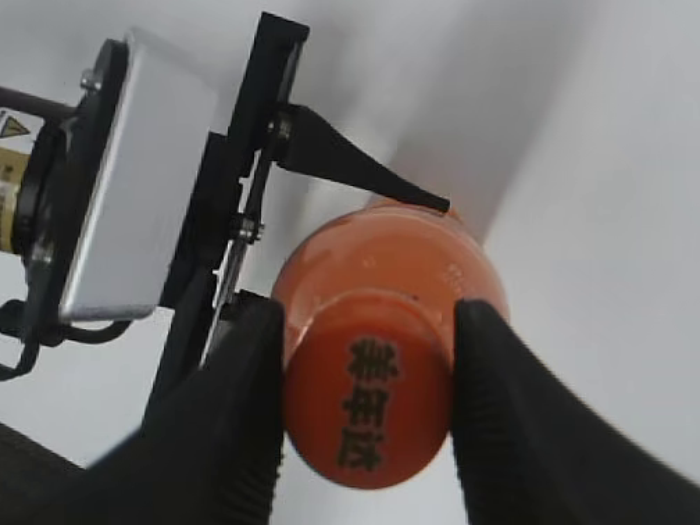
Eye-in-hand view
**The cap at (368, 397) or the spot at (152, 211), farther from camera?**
The spot at (152, 211).

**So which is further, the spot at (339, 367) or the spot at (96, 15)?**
The spot at (96, 15).

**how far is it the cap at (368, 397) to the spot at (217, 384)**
28 millimetres.

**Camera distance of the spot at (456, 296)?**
141 millimetres.

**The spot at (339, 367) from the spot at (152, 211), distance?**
82 millimetres.

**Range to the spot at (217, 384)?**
91 millimetres.

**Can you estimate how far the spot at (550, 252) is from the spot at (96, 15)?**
263 millimetres.

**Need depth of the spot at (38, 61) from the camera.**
363 millimetres.

